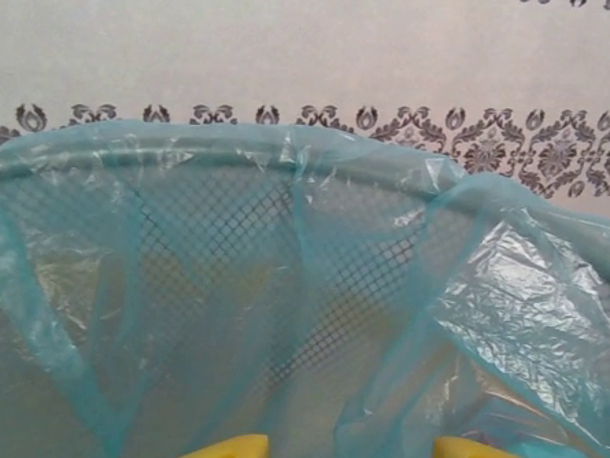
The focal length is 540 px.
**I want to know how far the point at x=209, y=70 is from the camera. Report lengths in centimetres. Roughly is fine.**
29 cm

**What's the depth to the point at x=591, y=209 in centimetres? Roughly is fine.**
41 cm

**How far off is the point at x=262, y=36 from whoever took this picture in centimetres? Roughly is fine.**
29 cm

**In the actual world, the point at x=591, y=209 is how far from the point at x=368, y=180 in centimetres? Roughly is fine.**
33 cm

